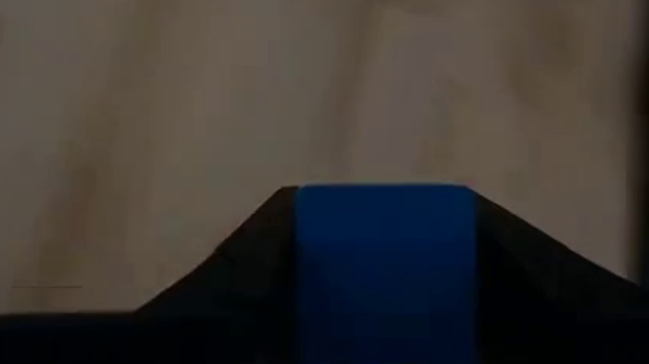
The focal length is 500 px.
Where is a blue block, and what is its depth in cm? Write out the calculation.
Pixel: (386, 284)
Edges: (298, 277), (474, 277)
Apparent size = 474 - 298 = 176 px
Actual size ~ 2.8 cm
Distance from the camera = focal length * actual size / apparent size = 500 * 2.8 / 176 = 8.0 cm
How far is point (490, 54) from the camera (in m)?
0.331
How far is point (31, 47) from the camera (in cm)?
27.3
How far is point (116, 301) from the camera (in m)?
0.254
